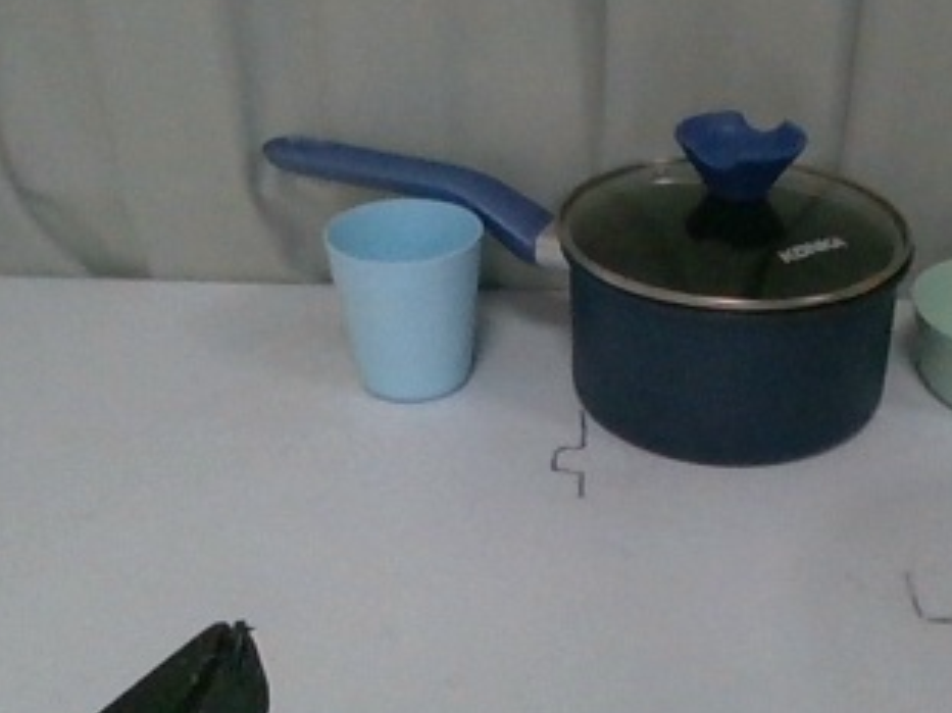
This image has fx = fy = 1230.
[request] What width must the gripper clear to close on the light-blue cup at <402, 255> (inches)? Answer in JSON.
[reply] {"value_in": 2.6}
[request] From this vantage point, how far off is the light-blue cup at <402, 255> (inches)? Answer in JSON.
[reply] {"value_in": 24.8}
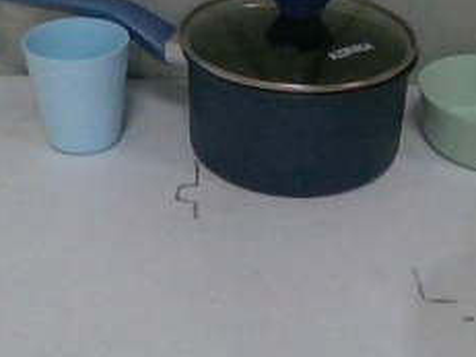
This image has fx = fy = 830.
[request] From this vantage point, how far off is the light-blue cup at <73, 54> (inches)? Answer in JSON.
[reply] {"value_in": 24.8}
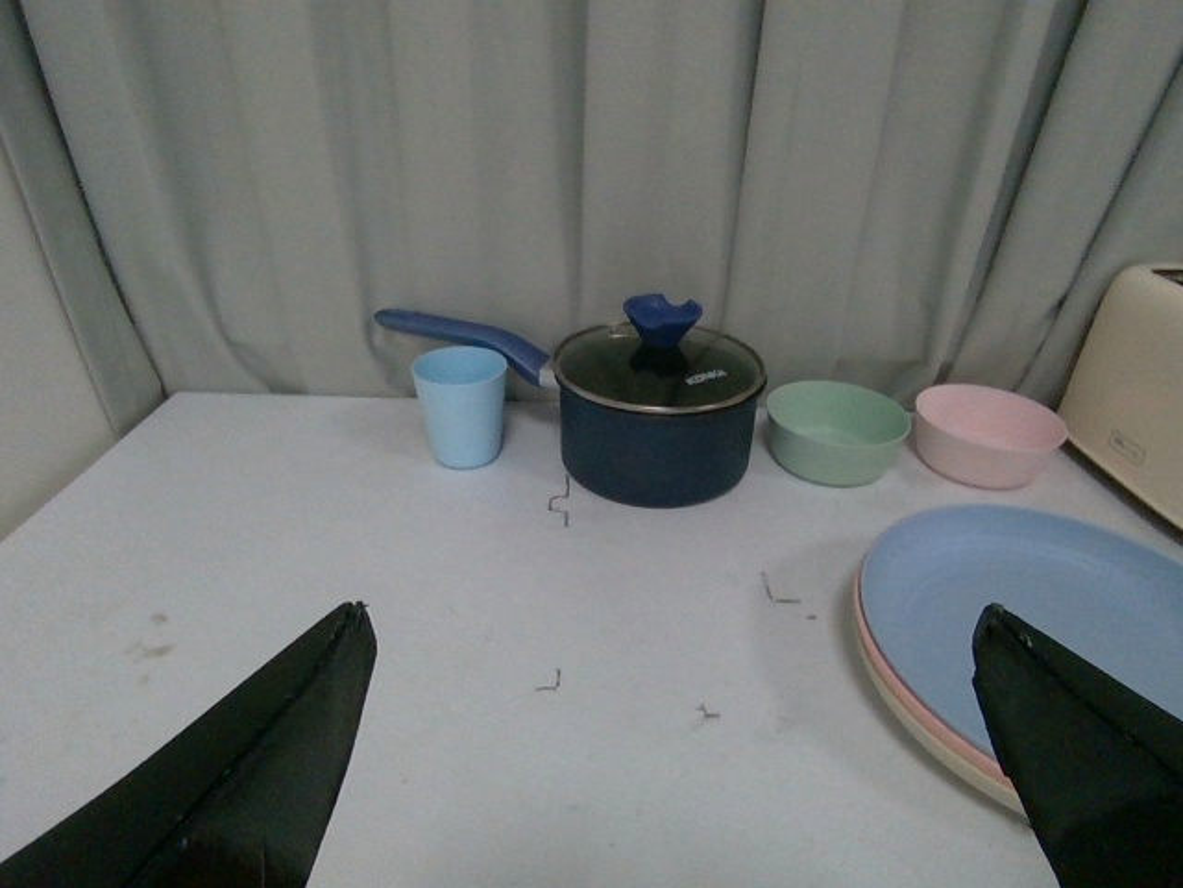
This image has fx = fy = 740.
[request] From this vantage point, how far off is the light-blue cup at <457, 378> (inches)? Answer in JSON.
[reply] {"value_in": 24.8}
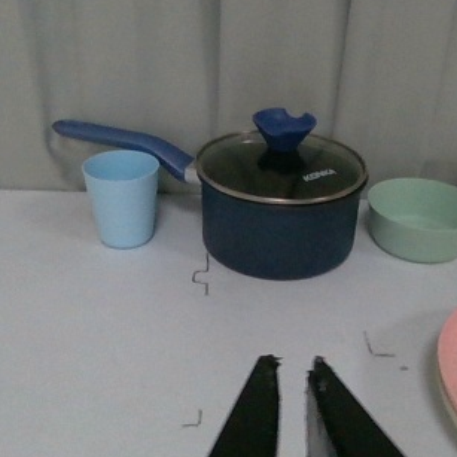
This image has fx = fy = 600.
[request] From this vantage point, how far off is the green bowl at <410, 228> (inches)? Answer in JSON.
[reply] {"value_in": 23.0}
